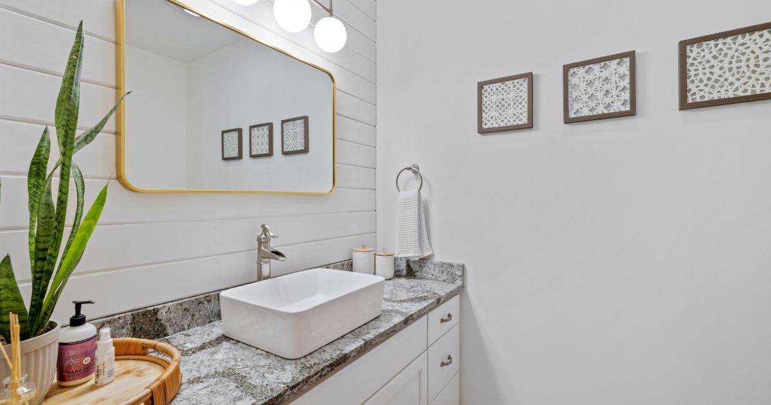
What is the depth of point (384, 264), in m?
1.725
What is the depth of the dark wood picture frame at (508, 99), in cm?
155.1
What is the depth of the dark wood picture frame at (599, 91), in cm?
137.1
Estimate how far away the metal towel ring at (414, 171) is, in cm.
177.5
